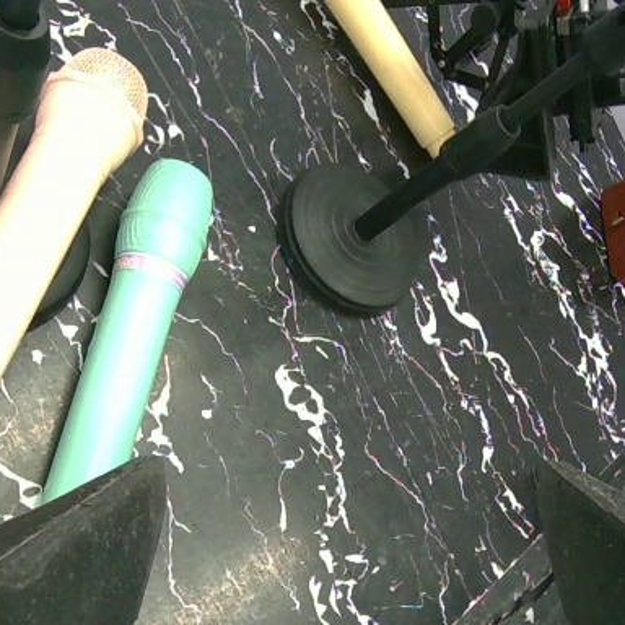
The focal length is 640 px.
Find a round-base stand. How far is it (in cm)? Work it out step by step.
Location: (362, 277)
Endpoints: (291, 183), (402, 295)
Size in pixels = √((402 - 291)² + (295 - 183)²) = 158 px
Real size ≈ 10.5 cm
Distance = focal length · real size / size in pixels = 640 · 10.5 / 158 = 42.5 cm
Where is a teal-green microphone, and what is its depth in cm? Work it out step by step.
Location: (163, 235)
Endpoints: (96, 326), (163, 345)
Size in pixels = √((163 - 96)² + (345 - 326)²) = 70 px
Real size ≈ 3.2 cm
Distance = focal length · real size / size in pixels = 640 · 3.2 / 70 = 29.3 cm
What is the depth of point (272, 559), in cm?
35.8
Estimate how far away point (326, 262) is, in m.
0.410
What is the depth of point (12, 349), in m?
0.272
